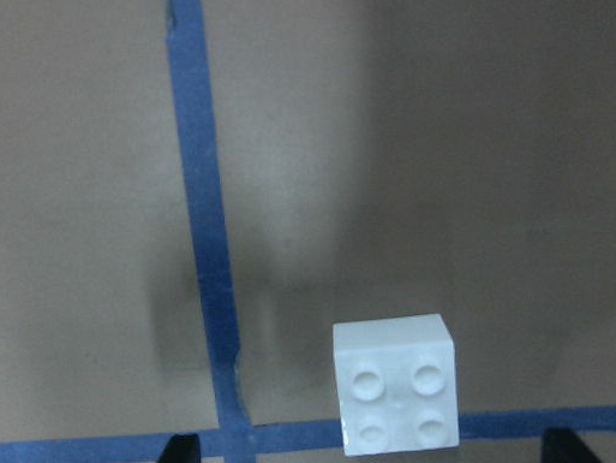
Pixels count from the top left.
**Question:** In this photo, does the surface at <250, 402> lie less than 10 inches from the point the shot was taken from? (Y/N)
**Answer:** Y

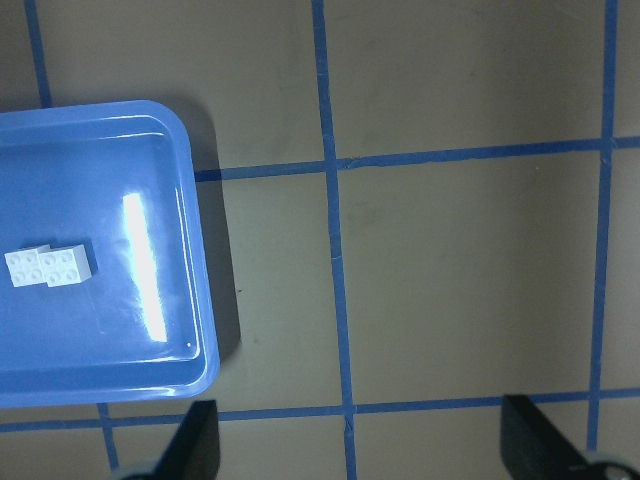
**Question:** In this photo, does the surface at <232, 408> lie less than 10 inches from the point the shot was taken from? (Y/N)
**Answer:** N

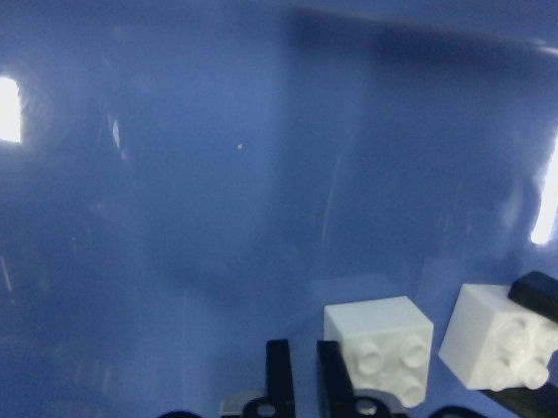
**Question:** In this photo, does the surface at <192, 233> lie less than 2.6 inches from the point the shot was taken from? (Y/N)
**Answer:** N

